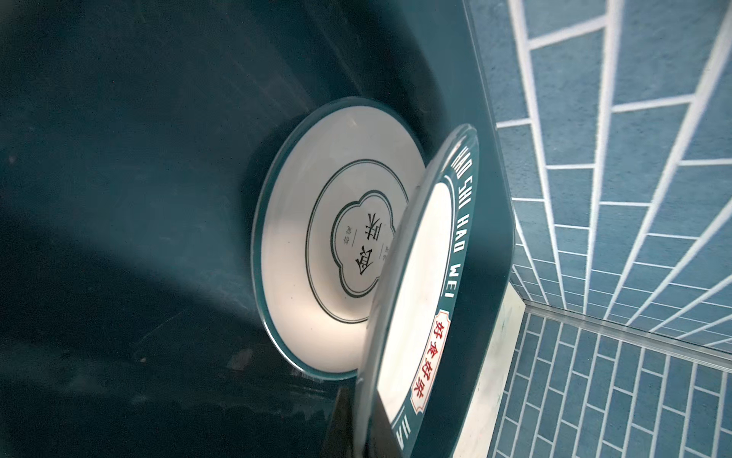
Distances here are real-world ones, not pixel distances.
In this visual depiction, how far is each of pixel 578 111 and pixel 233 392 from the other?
28.9cm

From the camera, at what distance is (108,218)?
3.99 inches

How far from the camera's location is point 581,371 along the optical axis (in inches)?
28.18

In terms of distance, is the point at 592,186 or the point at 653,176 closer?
the point at 653,176

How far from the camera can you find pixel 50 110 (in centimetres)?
8.7

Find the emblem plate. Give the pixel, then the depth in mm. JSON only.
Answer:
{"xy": [317, 237], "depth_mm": 157}

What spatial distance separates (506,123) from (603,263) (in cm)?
31.9

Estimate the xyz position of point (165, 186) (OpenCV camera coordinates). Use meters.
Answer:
(-0.084, -0.027, 0.113)

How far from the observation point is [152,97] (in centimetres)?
10.5

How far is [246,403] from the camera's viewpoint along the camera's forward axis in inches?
6.22

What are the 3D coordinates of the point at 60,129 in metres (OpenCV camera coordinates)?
(-0.103, -0.040, 0.089)

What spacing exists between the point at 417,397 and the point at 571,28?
228 mm

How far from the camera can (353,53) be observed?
0.514 ft

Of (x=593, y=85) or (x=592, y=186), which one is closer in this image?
(x=593, y=85)

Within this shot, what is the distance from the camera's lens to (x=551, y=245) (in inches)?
15.51

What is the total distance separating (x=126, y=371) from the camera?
4.41 inches

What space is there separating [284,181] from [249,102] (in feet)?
0.135

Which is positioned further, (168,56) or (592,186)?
(592,186)
